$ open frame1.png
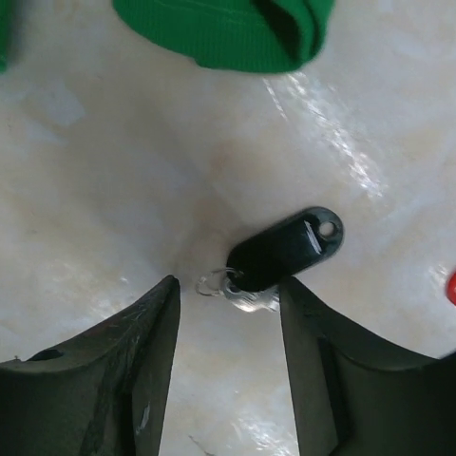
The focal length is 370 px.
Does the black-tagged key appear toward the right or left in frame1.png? Right.
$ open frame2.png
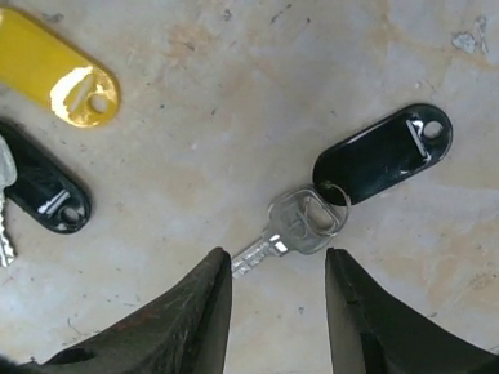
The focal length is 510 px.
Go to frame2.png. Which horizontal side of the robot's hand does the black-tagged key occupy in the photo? Right.
